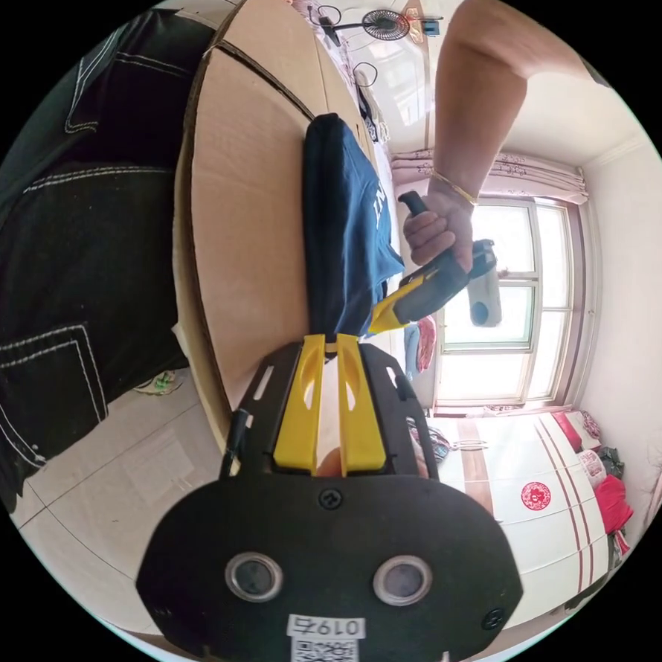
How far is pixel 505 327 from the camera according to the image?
290.8cm

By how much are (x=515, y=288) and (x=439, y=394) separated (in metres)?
2.383

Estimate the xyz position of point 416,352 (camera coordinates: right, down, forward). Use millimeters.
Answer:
(1159, 291, 2661)

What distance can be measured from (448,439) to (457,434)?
0.204m

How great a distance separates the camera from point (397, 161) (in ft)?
7.992

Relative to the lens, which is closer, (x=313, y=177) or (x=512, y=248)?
(x=313, y=177)

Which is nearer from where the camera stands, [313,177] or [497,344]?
[313,177]

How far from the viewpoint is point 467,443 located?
229.4 cm

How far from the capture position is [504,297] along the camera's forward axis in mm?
2807

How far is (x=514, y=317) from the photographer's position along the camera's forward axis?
281.1 centimetres

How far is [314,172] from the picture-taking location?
0.853 feet

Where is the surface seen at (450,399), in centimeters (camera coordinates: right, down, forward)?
(227.8, 129.9, 346.8)

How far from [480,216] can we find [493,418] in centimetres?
340.4

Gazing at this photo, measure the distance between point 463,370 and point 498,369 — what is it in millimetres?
710

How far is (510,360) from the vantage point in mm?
2916

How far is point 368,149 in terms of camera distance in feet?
2.909

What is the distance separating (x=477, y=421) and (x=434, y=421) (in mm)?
737

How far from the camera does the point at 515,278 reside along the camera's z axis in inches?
104.28

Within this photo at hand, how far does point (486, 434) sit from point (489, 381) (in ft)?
3.851

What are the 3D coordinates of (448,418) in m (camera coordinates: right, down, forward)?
(1.977, 1.451, 2.984)
